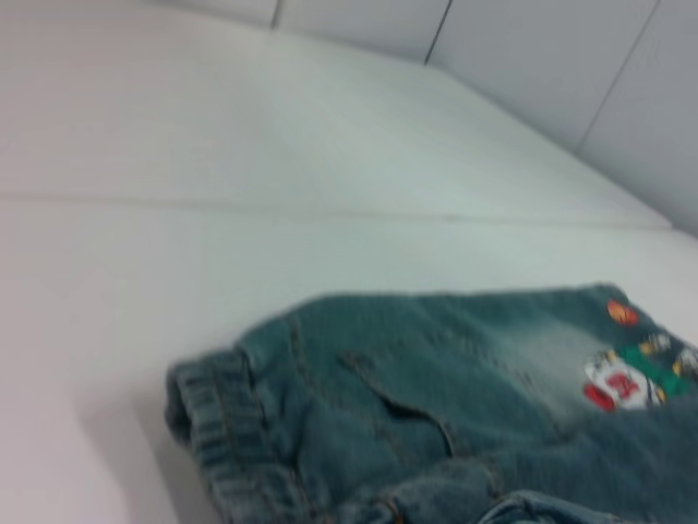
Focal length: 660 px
Operator: Is point (115, 404) or is point (473, 85) the farther one from the camera?
A: point (473, 85) B: point (115, 404)
Robot: A
Operator: Is point (665, 431) or is point (372, 224) the farther one from the camera?
A: point (665, 431) B: point (372, 224)
Robot: B
Operator: Is point (72, 277) or is point (621, 210) the farther one from the camera?
A: point (621, 210) B: point (72, 277)
Robot: A
Operator: Give me the depth of point (242, 359).
A: 1249 mm B: 357 mm C: 667 mm D: 2336 mm
Robot: B
Operator: how far is it point (473, 85) to point (115, 404)
A: 601 mm B: 1116 mm
Robot: B
Operator: Between point (621, 210) and point (665, 431), how far is it?
A: 567 mm B: 303 mm
Robot: A
Operator: what is distance between point (242, 359) and point (372, 224)
A: 274 mm B: 80 mm C: 182 mm D: 121 mm
Robot: A
